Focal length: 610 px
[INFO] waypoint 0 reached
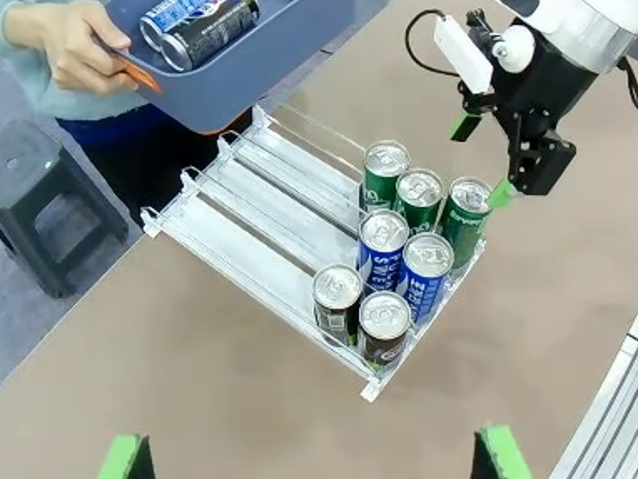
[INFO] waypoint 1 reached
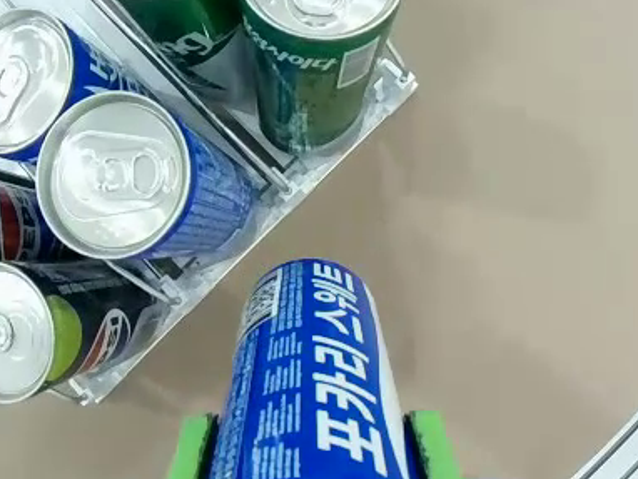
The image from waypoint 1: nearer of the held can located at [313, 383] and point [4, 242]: The held can located at [313, 383].
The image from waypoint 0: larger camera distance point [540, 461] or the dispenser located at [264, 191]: The dispenser located at [264, 191].
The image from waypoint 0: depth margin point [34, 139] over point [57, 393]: 83.1 centimetres.
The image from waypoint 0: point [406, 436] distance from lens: 65.1 centimetres.
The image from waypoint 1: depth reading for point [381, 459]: 11.4 centimetres.
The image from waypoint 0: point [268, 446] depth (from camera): 64.9 centimetres.
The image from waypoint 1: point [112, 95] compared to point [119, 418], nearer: Point [112, 95].
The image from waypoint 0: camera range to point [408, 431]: 65.3 centimetres.
